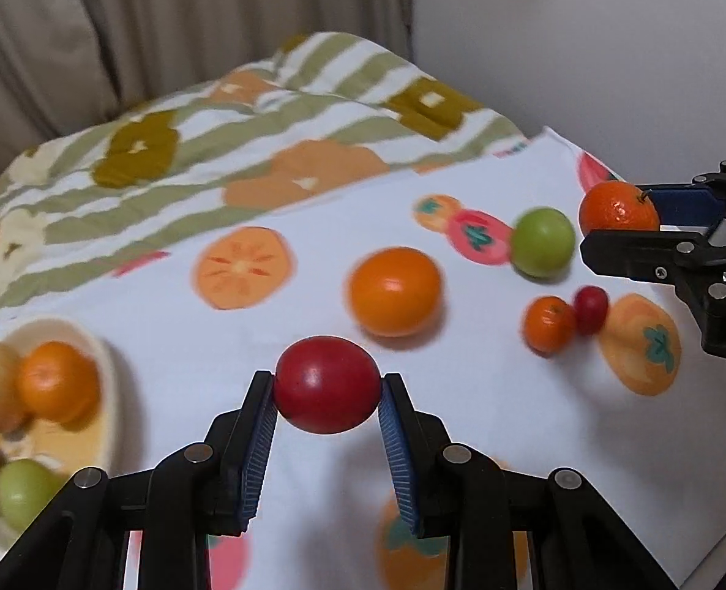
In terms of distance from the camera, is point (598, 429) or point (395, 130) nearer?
point (598, 429)

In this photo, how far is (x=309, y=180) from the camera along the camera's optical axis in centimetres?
62.1

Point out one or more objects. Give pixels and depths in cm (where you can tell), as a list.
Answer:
- red tomato [325, 385]: 10.7 cm
- orange fruit [58, 382]: 17.6 cm
- small green fruit [24, 491]

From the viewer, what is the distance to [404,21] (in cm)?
108.5

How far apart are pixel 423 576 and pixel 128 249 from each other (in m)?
0.654

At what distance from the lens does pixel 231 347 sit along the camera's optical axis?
24.2 cm

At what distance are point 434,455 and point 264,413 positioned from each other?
4.6cm

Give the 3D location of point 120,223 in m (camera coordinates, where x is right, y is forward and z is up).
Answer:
(-0.464, 0.611, 0.139)

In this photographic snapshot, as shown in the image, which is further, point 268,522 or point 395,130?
point 395,130

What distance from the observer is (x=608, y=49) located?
535 millimetres

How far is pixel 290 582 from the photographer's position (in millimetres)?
154

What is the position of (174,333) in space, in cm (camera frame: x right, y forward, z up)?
(-13.7, 25.0, -2.9)

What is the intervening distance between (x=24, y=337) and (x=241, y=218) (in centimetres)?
39.5

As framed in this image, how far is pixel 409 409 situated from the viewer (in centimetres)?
9.7

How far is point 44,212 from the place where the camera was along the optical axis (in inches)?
24.61

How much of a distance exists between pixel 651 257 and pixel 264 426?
14.0 centimetres

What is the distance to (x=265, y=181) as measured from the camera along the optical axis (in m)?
0.629

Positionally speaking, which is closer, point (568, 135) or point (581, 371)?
point (581, 371)
